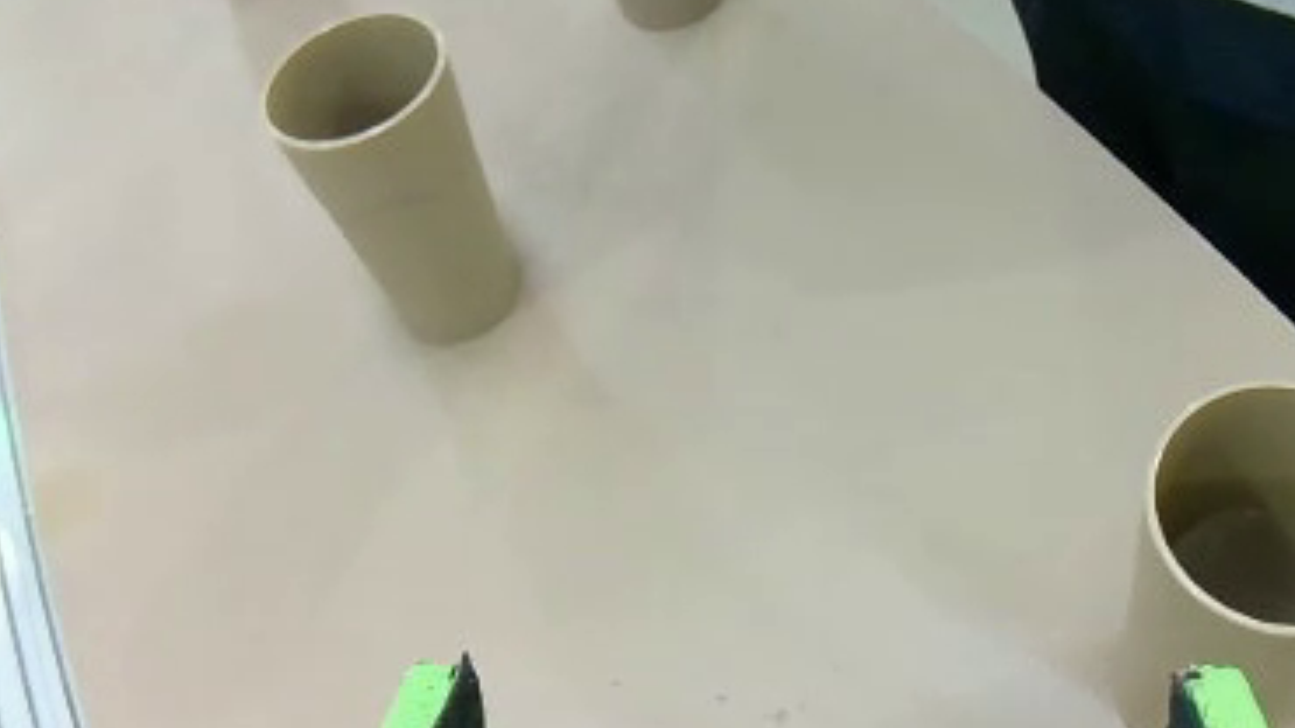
Does the cup at (327, 99) measure wider than 3.1 cm across? True or false?
True
What depth would a depth sensor at the camera report for the cup at (327, 99)? Reply in plain English.
That's 57.3 cm.
